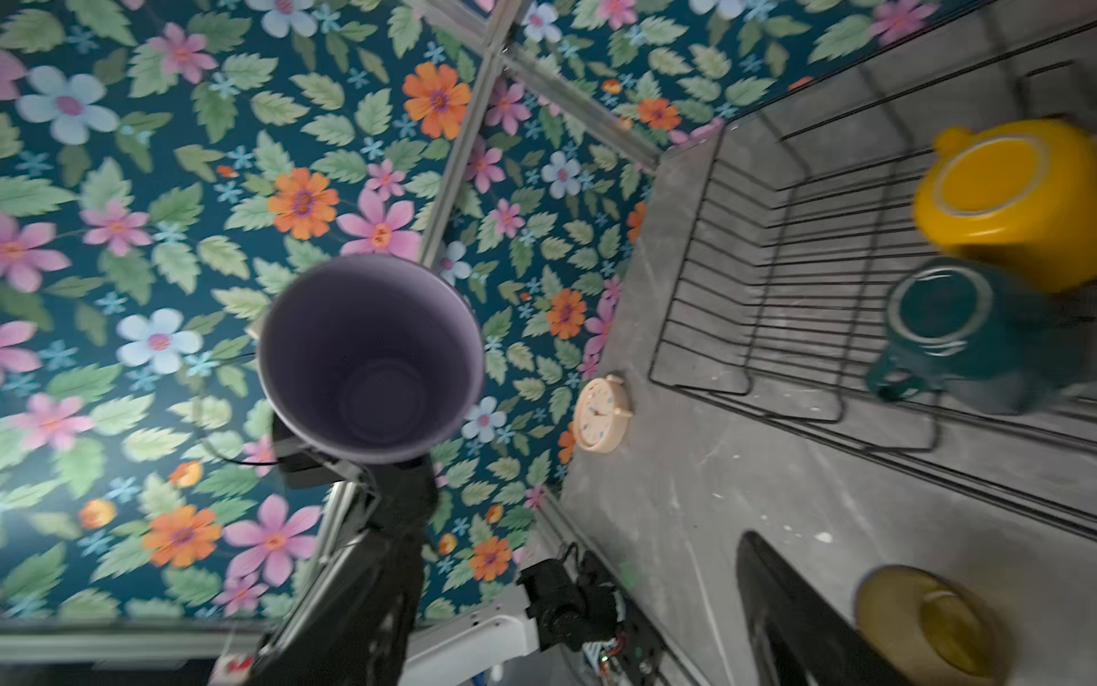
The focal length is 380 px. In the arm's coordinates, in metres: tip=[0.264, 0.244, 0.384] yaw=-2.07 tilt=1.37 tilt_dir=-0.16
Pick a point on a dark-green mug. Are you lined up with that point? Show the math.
Dark-green mug: at (980, 339)
Where the gripper would land if it went straight down: (1057, 625)
Error right in the picture ≈ 0.072 m (as if seen from straight overhead; perspective puts the point's pixel left of the landing spot)
Error up in the picture ≈ 0.113 m
Picture right, in the arm's axes = (cos(yaw), sin(yaw)) = (cos(-2.07), sin(-2.07)) = (-0.479, -0.878)
Picture up, in the arm's axes = (-sin(yaw), cos(yaw)) = (0.878, -0.479)
Move = error right * picture right + error up * picture up = 0.072 * (-0.479, -0.878) + 0.113 * (0.878, -0.479) = (0.065, -0.117) m
Target = tip + move = (0.264, 0.244) + (0.065, -0.117) = (0.329, 0.127) m
Distance to move = sqrt(0.065^2 + (-0.117)^2) = 0.134 m
Lined up (within 0.02 m)? 0.134 >= 0.02, so no
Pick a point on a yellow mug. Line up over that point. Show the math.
Yellow mug: at (1007, 191)
Where the gripper would land if it went straight down: (1057, 625)
Error right in the picture ≈ 0.126 m (as if seen from straight overhead; perspective puts the point's pixel left of the landing spot)
Error up in the picture ≈ 0.186 m
Picture right, in the arm's axes = (cos(yaw), sin(yaw)) = (cos(-2.07), sin(-2.07)) = (-0.479, -0.878)
Picture up, in the arm's axes = (-sin(yaw), cos(yaw)) = (0.878, -0.479)
Move = error right * picture right + error up * picture up = 0.126 * (-0.479, -0.878) + 0.186 * (0.878, -0.479) = (0.103, -0.200) m
Target = tip + move = (0.264, 0.244) + (0.103, -0.200) = (0.367, 0.044) m
Distance to move = sqrt(0.103^2 + (-0.200)^2) = 0.225 m
Lined up before moving (within 0.02 m)? 0.225 >= 0.02, so no
